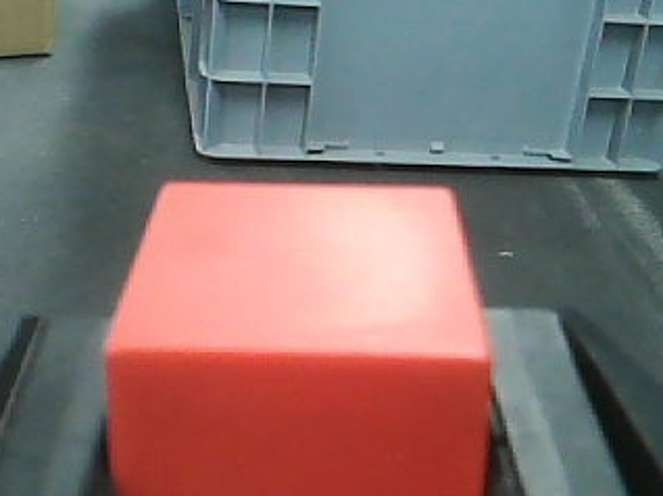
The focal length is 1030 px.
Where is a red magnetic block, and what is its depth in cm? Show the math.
Position in the image: (299, 365)
Endpoints: (109, 409), (486, 409)
Size in pixels = 486 - 109 = 377 px
True size ≈ 3.2 cm
Distance = focal length × true size / size in pixels = 1030 × 3.2 / 377 = 8.7 cm
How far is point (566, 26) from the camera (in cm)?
80.4
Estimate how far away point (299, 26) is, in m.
0.78
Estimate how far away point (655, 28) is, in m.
0.81
